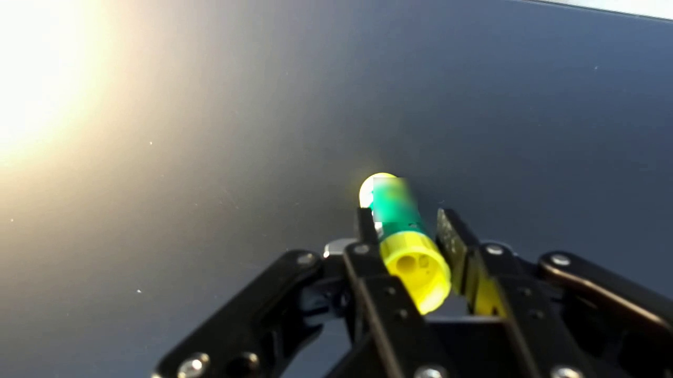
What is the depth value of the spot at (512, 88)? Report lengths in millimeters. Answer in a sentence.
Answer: The depth is 241 mm.
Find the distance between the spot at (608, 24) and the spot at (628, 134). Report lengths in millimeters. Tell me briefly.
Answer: Around 71 mm.
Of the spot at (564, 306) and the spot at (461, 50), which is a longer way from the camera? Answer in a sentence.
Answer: The spot at (461, 50) sits farther back.
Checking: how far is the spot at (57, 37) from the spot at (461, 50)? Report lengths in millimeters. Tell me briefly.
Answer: Close to 246 mm.
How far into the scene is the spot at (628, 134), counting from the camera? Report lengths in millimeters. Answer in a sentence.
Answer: The camera is 248 mm from the spot at (628, 134).
